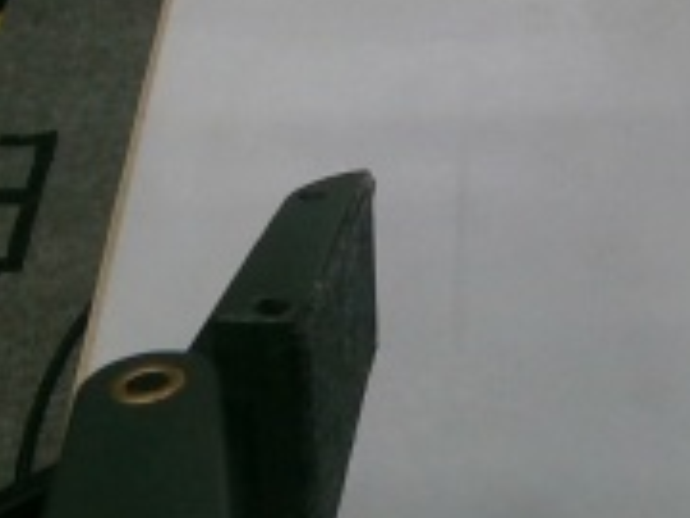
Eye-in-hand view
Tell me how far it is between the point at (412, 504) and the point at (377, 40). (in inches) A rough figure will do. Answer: 5 inches
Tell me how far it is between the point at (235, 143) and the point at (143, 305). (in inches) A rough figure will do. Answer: 2 inches
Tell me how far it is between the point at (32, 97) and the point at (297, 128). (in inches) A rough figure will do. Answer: 38 inches
